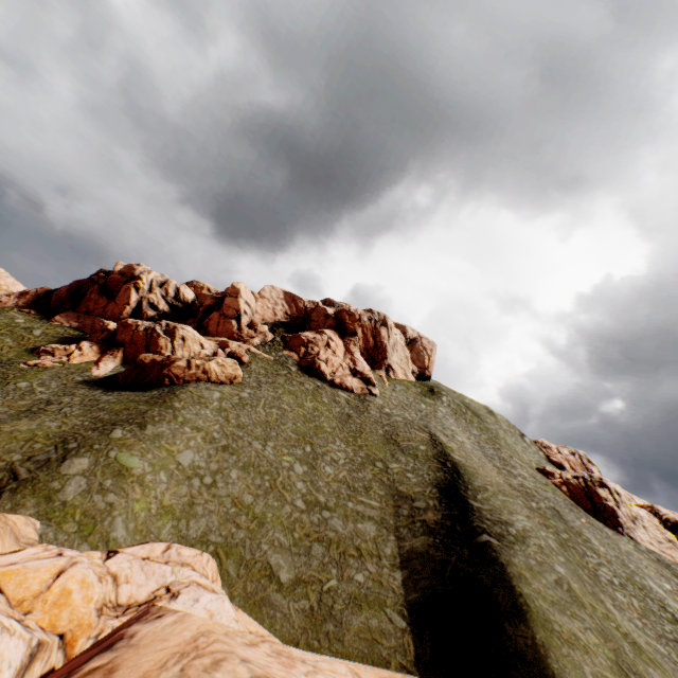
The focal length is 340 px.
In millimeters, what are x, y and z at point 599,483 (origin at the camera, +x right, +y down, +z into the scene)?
(36945, 20542, 48156)

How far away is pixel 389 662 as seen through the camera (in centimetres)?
1543

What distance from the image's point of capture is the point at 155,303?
166 feet

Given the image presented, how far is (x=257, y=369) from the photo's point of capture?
41812 mm

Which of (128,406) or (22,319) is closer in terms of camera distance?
(128,406)

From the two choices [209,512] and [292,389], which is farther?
[292,389]

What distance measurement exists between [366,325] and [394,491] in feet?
106

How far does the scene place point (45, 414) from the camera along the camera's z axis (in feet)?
77.7

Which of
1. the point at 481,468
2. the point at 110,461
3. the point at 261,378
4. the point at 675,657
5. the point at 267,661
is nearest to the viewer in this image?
the point at 267,661

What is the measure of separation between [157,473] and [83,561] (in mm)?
11287

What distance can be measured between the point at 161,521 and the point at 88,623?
34.4ft

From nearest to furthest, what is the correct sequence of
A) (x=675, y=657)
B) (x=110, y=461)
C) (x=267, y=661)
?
1. (x=267, y=661)
2. (x=110, y=461)
3. (x=675, y=657)

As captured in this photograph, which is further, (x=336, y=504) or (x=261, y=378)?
(x=261, y=378)

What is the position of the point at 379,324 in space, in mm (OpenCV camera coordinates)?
(7042, -2469, 58531)

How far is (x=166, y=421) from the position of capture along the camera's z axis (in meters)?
25.9

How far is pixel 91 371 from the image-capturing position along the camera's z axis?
112ft

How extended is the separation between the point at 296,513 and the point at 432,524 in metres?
9.82

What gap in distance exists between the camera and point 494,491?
28.7m

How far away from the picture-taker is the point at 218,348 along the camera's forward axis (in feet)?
147

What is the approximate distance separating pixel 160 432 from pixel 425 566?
65.3 feet

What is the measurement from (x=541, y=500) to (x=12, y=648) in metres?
45.8

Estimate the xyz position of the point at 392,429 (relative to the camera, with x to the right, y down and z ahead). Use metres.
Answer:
(6.42, 10.87, 40.69)

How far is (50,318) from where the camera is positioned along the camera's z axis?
44125 mm
